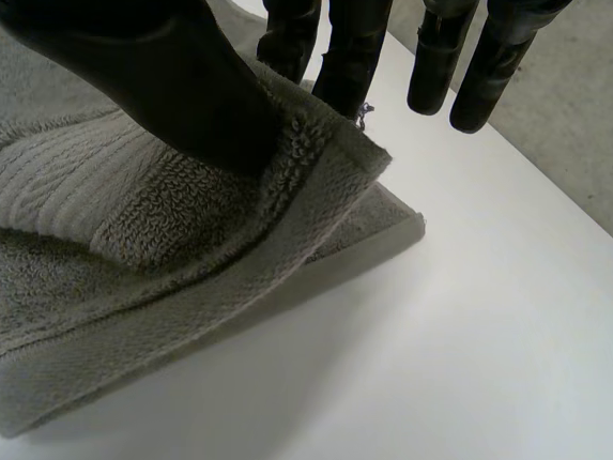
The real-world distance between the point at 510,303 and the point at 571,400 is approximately 0.079 meters.
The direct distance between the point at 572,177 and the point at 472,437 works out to 0.446 meters.
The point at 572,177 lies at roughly 0.563 meters from the camera.
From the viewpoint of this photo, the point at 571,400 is 0.311 meters away.
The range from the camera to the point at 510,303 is 0.339 meters.
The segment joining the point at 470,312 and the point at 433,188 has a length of 0.131 meters.
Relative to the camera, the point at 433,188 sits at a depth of 0.394 meters.
